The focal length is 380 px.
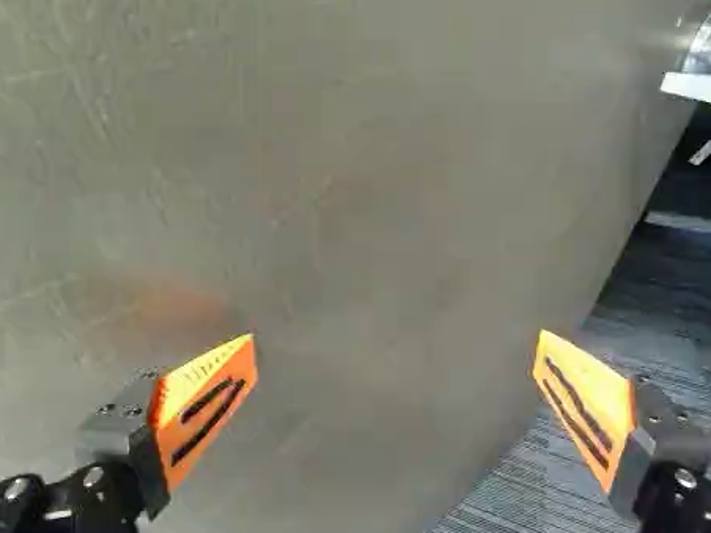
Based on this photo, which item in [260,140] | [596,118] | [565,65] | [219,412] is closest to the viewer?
[260,140]

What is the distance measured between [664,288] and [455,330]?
1463 millimetres

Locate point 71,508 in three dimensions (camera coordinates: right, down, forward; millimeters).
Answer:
(-76, 65, 108)

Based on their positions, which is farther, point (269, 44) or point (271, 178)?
point (271, 178)

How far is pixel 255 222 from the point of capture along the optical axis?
0.510 ft

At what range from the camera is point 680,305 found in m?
1.263

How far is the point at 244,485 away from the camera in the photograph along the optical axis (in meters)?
0.267

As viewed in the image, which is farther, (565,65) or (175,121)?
(565,65)

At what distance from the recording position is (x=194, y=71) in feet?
0.379

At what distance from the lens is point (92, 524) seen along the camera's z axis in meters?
0.099

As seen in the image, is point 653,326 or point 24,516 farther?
point 653,326

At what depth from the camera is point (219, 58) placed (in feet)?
0.381

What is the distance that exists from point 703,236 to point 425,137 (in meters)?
1.978

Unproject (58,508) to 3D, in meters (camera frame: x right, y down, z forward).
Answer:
(-0.081, 0.066, 0.110)

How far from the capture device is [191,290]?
0.157m

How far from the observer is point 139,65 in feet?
0.352

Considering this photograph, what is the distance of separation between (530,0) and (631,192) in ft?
1.219

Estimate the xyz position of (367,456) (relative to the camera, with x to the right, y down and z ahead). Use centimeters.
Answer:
(1.3, 18.8, 37.8)

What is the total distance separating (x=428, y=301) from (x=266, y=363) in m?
0.126

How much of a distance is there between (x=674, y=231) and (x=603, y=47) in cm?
179.8

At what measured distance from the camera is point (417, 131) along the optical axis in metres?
0.179

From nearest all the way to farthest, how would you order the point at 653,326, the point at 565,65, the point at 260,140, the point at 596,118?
the point at 260,140, the point at 565,65, the point at 596,118, the point at 653,326

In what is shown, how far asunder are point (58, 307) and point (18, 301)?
0.035 feet
